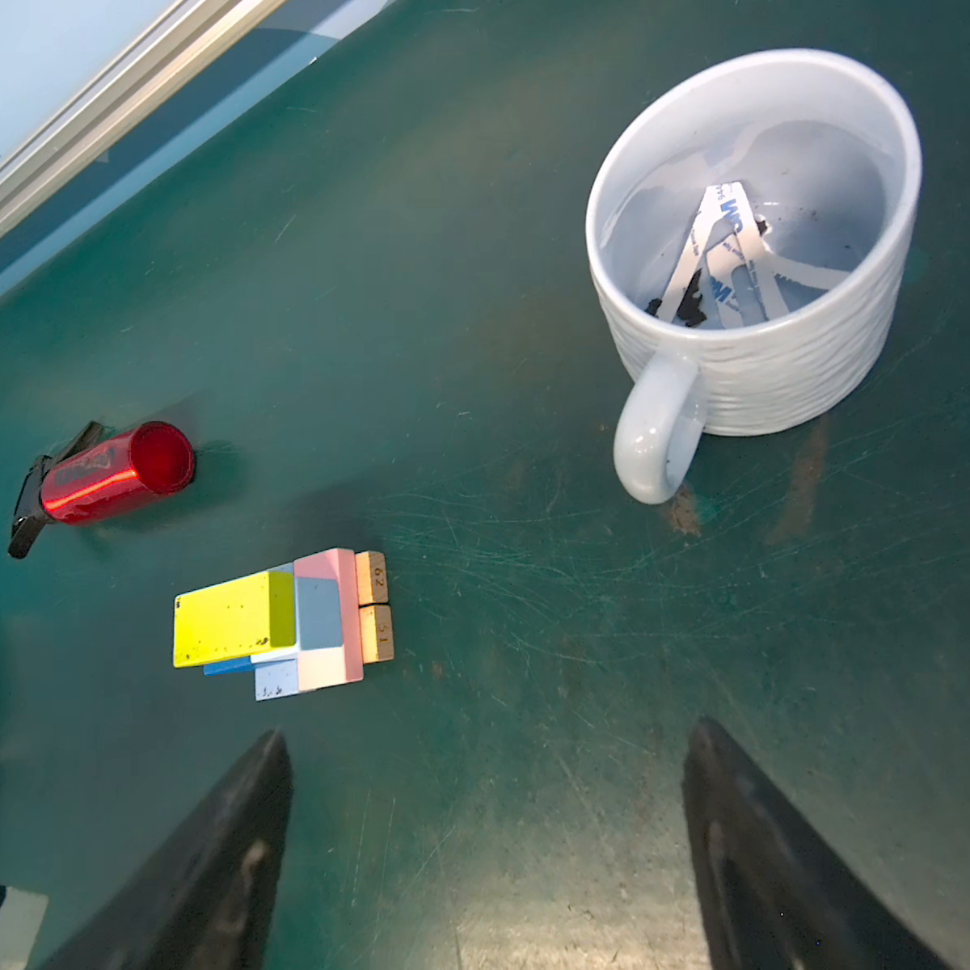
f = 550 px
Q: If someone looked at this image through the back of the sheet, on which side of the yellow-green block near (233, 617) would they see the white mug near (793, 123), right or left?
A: left
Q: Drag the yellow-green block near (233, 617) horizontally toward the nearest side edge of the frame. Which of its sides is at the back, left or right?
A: right
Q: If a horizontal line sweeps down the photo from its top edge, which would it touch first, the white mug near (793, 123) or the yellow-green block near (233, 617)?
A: the white mug
